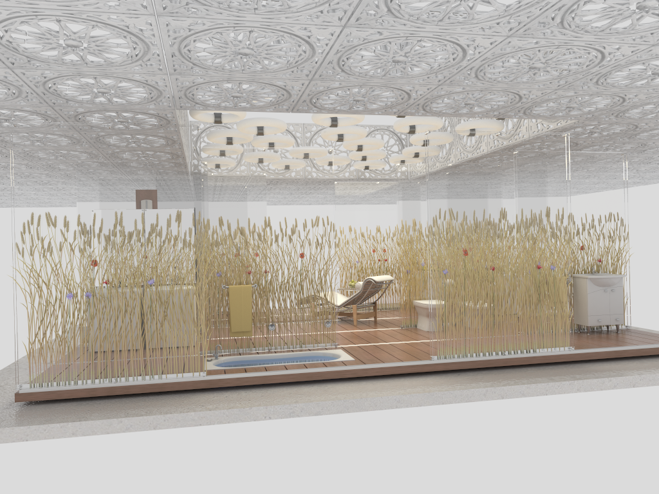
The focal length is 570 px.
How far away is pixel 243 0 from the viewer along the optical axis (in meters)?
6.11

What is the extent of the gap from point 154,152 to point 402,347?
3.84 metres

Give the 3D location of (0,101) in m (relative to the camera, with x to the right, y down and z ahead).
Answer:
(-3.17, -1.40, 5.50)

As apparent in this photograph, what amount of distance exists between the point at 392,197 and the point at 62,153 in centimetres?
712

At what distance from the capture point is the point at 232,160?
721cm

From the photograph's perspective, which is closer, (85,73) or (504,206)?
(85,73)

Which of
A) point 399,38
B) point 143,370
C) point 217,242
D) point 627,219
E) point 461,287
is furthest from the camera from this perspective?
point 627,219

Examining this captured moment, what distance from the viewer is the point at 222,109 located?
600 centimetres

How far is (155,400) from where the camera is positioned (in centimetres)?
567

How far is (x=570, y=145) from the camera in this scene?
8.85 m

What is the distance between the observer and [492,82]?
17.2 feet

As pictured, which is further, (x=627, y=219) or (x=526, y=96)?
(x=627, y=219)

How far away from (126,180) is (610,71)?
4649mm

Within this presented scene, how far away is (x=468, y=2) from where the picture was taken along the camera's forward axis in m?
3.49

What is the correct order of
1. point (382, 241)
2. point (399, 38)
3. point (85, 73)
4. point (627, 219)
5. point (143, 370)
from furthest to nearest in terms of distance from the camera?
point (382, 241) > point (627, 219) > point (143, 370) > point (85, 73) > point (399, 38)

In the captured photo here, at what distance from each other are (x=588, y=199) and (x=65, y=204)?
6.90 m

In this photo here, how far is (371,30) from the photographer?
3.91 metres

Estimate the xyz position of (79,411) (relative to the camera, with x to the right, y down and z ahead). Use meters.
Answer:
(-2.34, 1.54, 5.34)

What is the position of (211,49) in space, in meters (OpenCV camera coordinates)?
(-0.87, -1.46, 4.22)

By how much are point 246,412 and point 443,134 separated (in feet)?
12.1

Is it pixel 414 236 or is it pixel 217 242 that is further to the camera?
pixel 414 236

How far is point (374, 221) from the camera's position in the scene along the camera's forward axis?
11.5 meters

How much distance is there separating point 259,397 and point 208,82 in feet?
9.99
